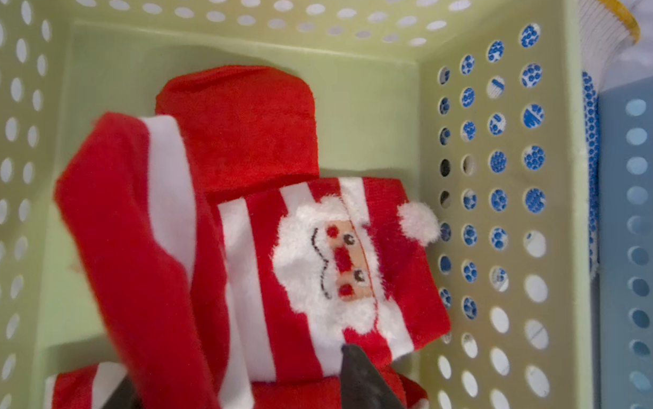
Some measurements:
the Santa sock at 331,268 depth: 161mm
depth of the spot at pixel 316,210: 162mm
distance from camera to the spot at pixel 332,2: 150mm
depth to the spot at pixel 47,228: 149mm
